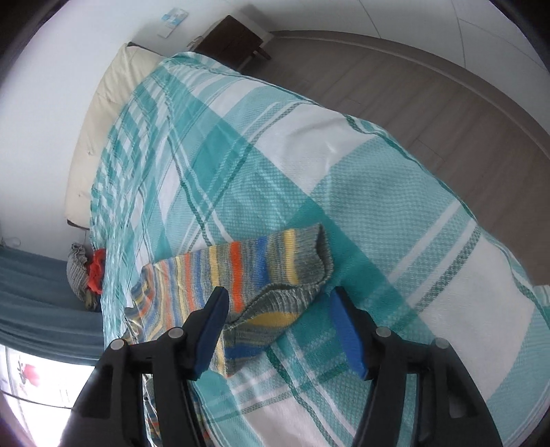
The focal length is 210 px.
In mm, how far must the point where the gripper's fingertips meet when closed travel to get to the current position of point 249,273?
31

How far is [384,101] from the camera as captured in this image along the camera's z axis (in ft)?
1.91

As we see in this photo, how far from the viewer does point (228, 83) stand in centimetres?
26.1

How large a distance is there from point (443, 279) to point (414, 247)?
2.3cm

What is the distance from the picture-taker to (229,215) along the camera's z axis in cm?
17.3

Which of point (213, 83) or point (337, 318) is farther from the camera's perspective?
point (213, 83)

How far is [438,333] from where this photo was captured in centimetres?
7.3

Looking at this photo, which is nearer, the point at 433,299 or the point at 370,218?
the point at 433,299

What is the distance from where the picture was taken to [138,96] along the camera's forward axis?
0.86 metres

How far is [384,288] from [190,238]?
0.19 m

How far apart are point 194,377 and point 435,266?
0.12 metres

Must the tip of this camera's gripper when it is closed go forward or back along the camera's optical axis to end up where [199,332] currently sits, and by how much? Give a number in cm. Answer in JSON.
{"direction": "back", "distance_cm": 5.3}

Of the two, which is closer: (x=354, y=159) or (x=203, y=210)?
(x=354, y=159)

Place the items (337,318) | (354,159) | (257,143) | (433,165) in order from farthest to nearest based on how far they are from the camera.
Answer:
1. (433,165)
2. (257,143)
3. (354,159)
4. (337,318)

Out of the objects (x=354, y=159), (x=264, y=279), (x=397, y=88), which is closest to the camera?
(x=354, y=159)

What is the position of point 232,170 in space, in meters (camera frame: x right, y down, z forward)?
(-0.041, -0.059, 0.180)

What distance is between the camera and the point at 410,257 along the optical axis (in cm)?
9.1

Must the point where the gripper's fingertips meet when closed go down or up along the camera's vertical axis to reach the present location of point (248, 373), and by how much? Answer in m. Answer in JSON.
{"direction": "down", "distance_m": 0.072}

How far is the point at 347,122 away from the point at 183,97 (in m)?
0.43

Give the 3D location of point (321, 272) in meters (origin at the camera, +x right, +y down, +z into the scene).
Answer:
(0.025, 0.021, 0.119)

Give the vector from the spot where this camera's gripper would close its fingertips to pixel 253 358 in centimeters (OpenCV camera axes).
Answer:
(-1.9, 5.6, 1.0)

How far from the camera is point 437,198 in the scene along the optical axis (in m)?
0.09

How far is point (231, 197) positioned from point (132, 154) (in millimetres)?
1002

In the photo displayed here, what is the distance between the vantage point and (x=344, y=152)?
0.406 ft

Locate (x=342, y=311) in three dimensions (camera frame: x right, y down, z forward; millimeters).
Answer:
(30, 35, 91)

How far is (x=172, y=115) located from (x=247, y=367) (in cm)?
53.8

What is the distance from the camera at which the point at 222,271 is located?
0.17 metres
